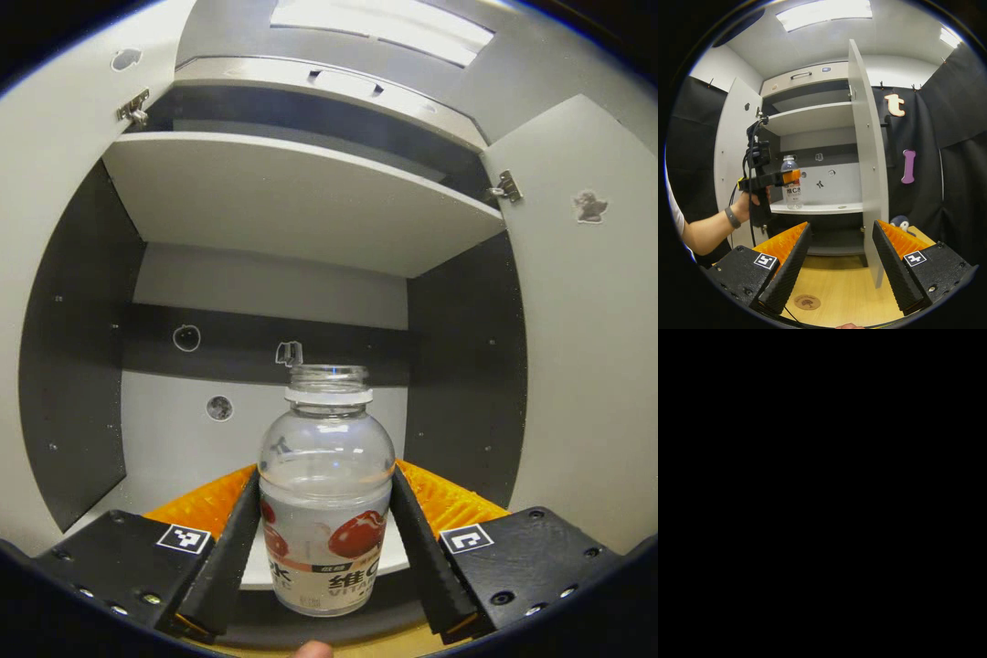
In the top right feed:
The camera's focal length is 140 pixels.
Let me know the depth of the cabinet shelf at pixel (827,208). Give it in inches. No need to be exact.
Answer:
~21 in.
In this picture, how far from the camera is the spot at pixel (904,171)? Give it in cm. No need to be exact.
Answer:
~95 cm.
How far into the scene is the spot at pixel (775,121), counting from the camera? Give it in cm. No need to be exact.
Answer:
~67 cm.
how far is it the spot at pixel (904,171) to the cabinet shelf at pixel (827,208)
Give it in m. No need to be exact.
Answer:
~0.76 m.
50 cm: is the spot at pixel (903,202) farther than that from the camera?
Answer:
Yep.
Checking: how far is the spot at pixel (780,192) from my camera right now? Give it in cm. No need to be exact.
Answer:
~87 cm.
